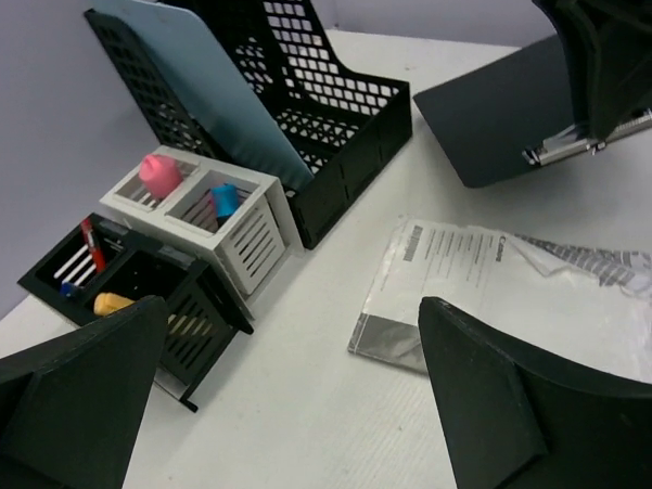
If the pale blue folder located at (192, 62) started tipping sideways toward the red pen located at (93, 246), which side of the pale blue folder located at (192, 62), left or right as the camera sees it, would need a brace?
left
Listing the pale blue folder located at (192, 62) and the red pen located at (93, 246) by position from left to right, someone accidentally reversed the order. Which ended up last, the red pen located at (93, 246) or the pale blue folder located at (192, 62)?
the red pen
